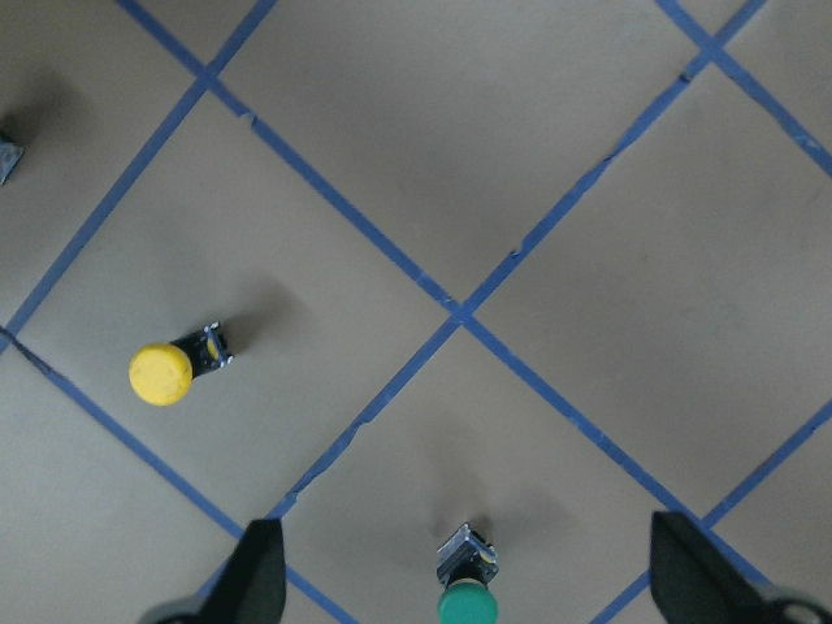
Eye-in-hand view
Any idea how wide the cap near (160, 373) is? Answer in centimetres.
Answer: Roughly 3.8 centimeters
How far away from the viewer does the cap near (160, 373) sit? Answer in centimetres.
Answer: Roughly 36.7 centimeters
